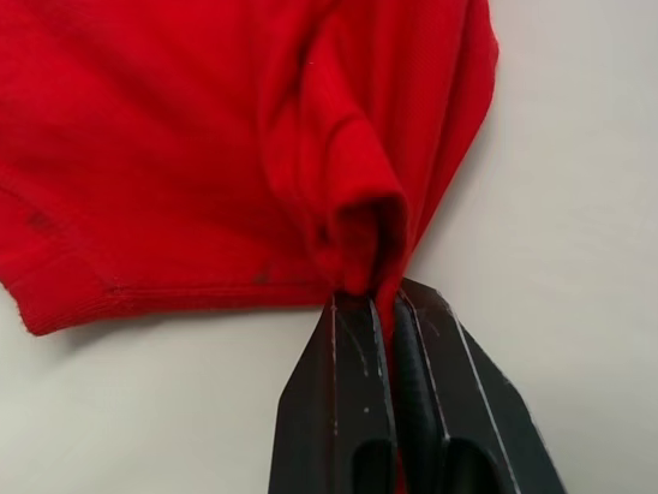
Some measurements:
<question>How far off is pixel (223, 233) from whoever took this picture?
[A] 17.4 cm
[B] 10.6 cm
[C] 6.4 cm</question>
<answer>[B]</answer>
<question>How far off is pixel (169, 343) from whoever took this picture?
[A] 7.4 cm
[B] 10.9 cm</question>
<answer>[B]</answer>
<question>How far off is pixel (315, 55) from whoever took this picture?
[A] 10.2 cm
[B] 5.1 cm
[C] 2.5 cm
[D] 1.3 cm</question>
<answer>[A]</answer>
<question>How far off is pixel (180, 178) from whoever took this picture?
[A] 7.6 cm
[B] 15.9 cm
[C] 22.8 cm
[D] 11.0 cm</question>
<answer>[D]</answer>
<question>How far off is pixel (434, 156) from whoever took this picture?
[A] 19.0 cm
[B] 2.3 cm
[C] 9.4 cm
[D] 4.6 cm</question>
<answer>[C]</answer>
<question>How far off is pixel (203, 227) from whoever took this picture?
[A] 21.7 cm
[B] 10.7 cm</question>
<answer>[B]</answer>
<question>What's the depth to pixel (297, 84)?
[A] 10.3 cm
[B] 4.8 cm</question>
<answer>[A]</answer>
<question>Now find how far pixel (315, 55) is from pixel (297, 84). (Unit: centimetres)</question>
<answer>0.7 cm</answer>
